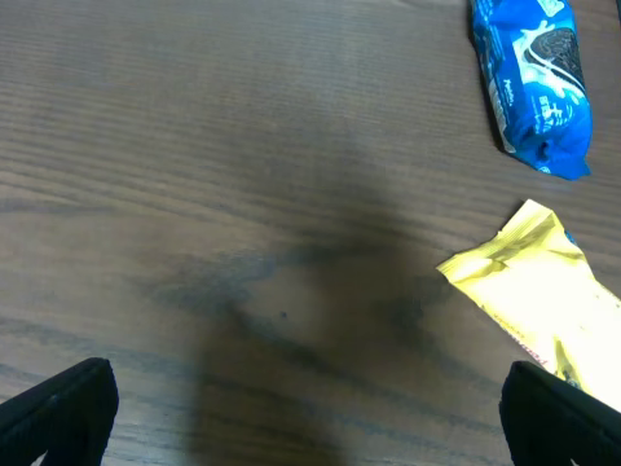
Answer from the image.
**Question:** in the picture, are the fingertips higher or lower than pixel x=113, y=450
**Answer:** Higher.

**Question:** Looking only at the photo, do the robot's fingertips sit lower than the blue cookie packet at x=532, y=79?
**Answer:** Yes.

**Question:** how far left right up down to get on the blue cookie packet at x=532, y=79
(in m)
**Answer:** Right: 0.117 m and up: 0.049 m.

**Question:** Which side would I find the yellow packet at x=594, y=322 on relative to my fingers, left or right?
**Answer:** Right.

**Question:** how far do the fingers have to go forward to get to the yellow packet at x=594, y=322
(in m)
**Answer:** 0.067 m.

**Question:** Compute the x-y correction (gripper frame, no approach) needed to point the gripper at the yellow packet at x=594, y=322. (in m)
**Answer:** Right: 0.119 m and down: 0.036 m.

